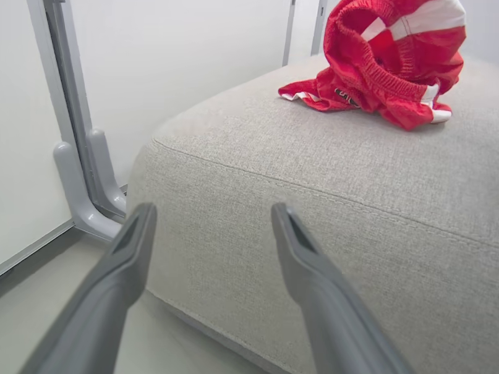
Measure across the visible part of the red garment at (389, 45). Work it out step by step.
Real span ≈ 14.2 cm
Endpoints: (325, 31), (462, 62)
Span in the image = √((462 − 325)² + (62 − 31)²) = 140 px
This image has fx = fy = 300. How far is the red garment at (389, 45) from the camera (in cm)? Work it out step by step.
Depth = focal length × real span / span in the image = 300 × 14.2 / 140 = 30.4 cm
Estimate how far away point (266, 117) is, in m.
0.346
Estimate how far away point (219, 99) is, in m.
0.434
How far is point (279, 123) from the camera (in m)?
0.330
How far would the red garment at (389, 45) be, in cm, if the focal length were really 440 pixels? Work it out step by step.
Depth = focal length × real span / span in the image = 440 × 14.2 / 140 = 44.6 cm
